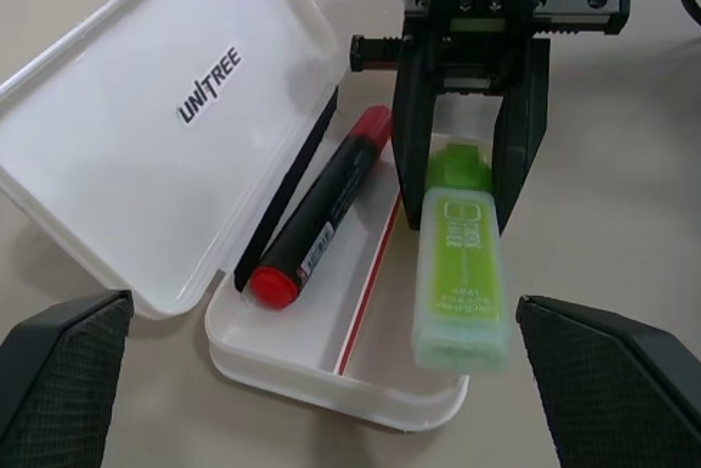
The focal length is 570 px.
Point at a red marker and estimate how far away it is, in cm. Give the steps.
Position in the image: (320, 211)
Edges: (306, 195), (343, 217)
Size in the image = √((343 - 306)² + (217 - 195)²) = 43 px
Actual size ≈ 1.7 cm
Depth = focal length × actual size / size in the image = 570 × 1.7 / 43 = 22.5 cm
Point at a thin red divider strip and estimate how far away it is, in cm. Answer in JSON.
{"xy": [367, 289], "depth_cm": 21.0}
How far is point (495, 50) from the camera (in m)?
0.21
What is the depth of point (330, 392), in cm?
17.3
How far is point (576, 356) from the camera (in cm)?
8.3
